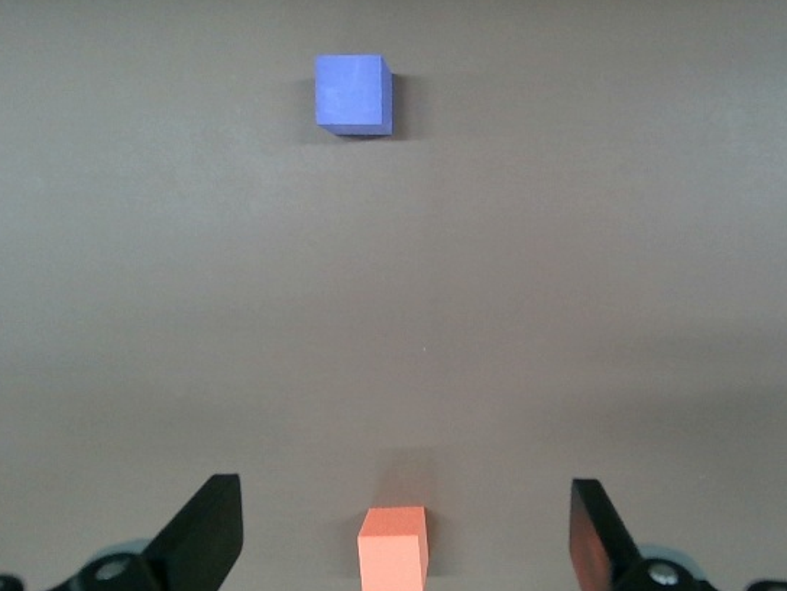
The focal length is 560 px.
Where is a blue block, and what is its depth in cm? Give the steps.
Pixel: (352, 83)
Edge pixels: (354, 55), (354, 135)
Span in pixels = 135 − 55 = 80 px
True span ≈ 7.0 cm
Distance from the camera = focal length × true span / span in pixels = 560 × 7.0 / 80 = 49.0 cm
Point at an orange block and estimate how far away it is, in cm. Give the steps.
Pixel: (394, 532)
Edge pixels: (359, 551), (427, 551)
Span in pixels = 427 − 359 = 68 px
True span ≈ 6.8 cm
Distance from the camera = focal length × true span / span in pixels = 560 × 6.8 / 68 = 56.0 cm
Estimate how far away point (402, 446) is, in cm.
59.7
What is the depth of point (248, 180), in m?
0.57
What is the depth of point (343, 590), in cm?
62.0
